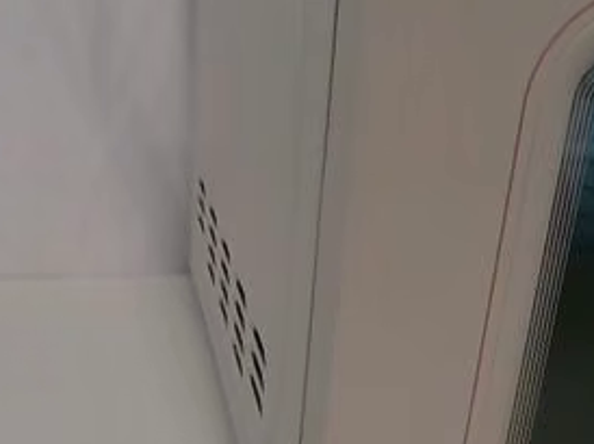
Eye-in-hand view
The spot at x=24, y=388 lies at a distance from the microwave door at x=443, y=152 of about 28.8 cm.
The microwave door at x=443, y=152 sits 19.6 cm from the camera.
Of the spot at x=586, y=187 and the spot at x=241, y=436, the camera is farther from the spot at x=241, y=436.
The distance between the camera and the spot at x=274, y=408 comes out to 27.2 cm.
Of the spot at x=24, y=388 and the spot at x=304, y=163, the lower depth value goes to the spot at x=304, y=163.
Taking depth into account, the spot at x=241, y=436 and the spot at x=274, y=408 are 7.4 cm apart.
